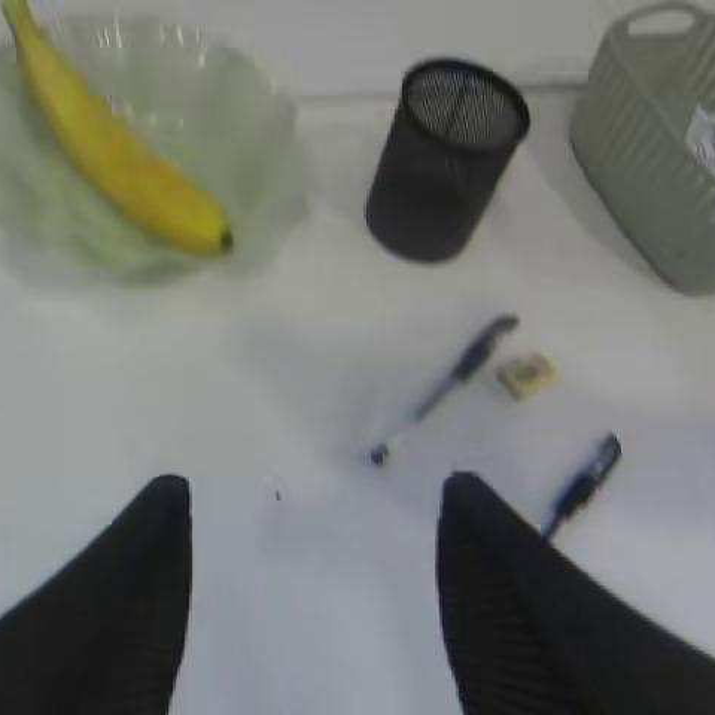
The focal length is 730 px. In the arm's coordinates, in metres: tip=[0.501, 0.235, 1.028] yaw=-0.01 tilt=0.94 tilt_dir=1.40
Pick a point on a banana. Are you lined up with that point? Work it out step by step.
Banana: pixel (145, 186)
Spot straight below the gripper: (187, 700)
Error right in the image ≈ -0.054 m
Error up in the image ≈ 0.276 m
Image right, in the arm's axes = (cos(yaw), sin(yaw)) = (cos(-0.01), sin(-0.01)) = (1.000, -0.010)
Image up, in the arm's axes = (-sin(yaw), cos(yaw)) = (0.010, 1.000)
Move = error right · image right + error up · image up = -0.054 · (1.000, -0.010) + 0.276 · (0.010, 1.000) = (-0.051, 0.277) m
Goal = tip + move = (0.501, 0.235) + (-0.051, 0.277) = (0.450, 0.512) m
Length of the move = √((-0.051)² + 0.277²) = 0.282 m
Lined up (within 0.02 m)? 0.282 ≥ 0.02, so no
